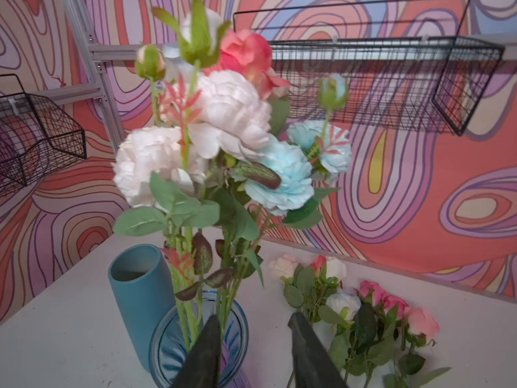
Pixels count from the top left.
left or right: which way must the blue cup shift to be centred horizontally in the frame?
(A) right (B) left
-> (A) right
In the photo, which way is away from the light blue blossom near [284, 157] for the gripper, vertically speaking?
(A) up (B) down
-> (B) down
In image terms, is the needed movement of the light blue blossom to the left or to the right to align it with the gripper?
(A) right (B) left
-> (B) left
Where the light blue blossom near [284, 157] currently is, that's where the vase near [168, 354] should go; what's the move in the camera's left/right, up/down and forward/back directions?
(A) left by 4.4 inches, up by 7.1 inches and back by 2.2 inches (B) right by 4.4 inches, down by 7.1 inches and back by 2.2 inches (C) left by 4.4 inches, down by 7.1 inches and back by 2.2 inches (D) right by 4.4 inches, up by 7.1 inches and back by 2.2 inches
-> (D) right by 4.4 inches, up by 7.1 inches and back by 2.2 inches
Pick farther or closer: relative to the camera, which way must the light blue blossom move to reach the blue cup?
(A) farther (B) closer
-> (A) farther
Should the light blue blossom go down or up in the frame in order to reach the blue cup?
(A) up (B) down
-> (B) down
